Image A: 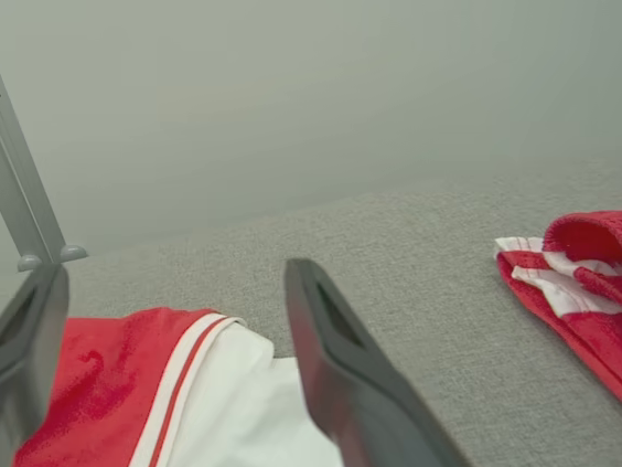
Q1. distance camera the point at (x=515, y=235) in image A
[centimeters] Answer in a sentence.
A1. That's 38.3 cm.

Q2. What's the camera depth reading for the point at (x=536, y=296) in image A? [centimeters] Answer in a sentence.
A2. I'd estimate 31.1 cm.

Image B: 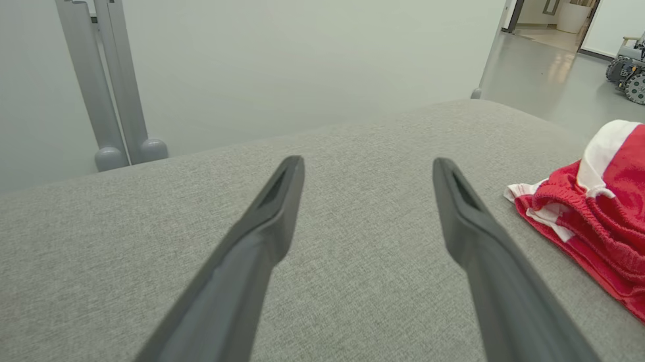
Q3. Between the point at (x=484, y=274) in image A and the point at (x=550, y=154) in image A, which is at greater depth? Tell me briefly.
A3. the point at (x=550, y=154) in image A

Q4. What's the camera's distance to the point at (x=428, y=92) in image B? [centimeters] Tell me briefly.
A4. Maybe 91.8 cm.

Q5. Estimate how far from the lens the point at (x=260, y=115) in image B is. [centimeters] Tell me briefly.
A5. Somewhere near 68.2 cm.

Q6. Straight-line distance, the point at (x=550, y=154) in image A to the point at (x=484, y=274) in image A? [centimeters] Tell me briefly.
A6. approx 53.0 cm

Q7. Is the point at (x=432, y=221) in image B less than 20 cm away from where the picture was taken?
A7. No.

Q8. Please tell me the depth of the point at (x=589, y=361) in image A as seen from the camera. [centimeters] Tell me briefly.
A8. Around 27.3 cm.

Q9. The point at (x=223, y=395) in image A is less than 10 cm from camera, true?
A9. No.

